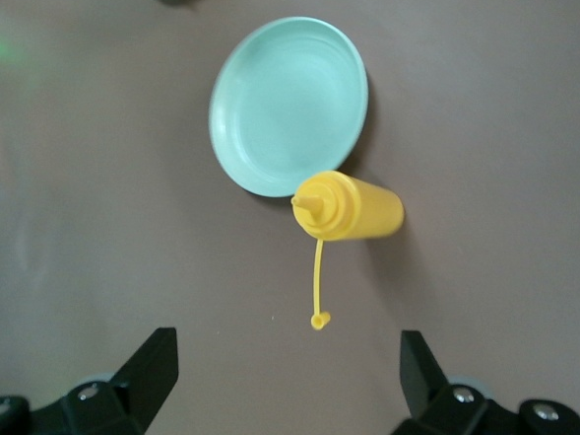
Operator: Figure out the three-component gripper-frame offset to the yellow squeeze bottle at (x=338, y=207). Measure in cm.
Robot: 2.5 right, 4.5 up and 8.5 forward
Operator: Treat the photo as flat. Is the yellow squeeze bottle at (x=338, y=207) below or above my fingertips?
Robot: above
